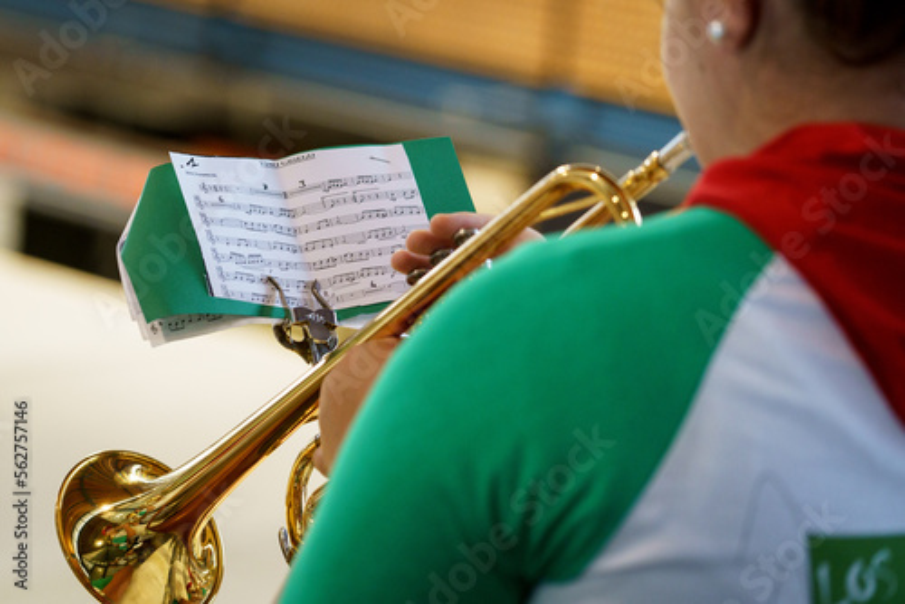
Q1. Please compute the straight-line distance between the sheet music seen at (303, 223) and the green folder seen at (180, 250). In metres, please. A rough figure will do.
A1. 0.1 metres

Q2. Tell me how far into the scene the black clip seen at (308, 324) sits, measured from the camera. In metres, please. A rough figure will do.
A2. 1.4 metres

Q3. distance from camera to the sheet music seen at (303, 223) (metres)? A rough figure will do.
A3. 1.4 metres

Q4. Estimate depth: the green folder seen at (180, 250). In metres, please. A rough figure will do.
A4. 1.4 metres

